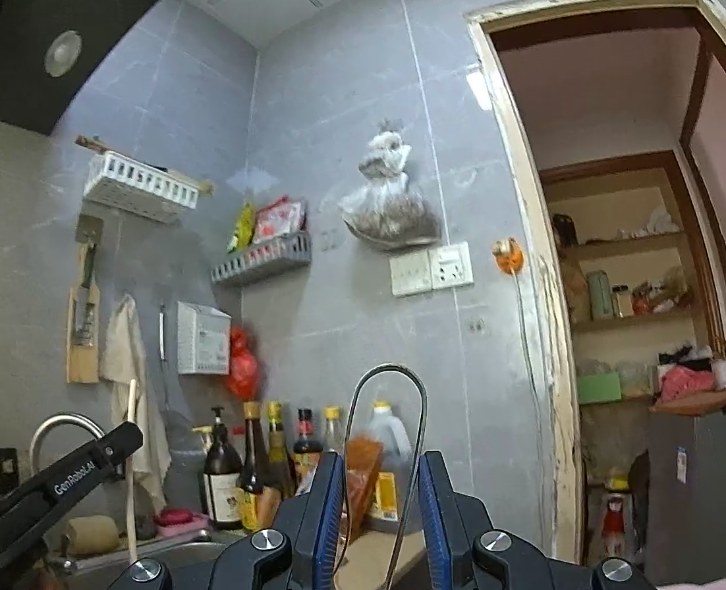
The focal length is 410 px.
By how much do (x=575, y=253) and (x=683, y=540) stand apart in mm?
1469

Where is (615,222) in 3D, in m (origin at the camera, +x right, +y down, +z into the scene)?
(1.317, -0.434, 1.822)

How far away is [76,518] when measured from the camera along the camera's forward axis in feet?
1.64

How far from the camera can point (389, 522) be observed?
0.64 metres

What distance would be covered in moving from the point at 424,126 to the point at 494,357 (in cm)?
55.6

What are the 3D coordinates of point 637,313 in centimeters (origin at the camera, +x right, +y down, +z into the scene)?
(132.3, 3.8, 163.8)

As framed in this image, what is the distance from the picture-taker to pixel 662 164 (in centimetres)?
161.1

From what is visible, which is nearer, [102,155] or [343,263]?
[102,155]

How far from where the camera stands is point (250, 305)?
106.4 cm

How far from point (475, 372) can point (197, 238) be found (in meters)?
0.75

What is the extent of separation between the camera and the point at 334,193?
0.98m

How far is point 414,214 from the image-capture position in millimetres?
780

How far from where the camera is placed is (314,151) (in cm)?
105.3

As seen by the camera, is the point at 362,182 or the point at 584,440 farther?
the point at 584,440

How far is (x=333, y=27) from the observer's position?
3.794ft

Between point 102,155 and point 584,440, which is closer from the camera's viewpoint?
point 102,155

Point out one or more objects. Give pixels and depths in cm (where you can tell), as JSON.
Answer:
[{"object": "open doorway", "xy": [676, 314], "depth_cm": 156.0}, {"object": "metal utensil", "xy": [388, 366]}]

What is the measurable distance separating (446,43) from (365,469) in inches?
41.32
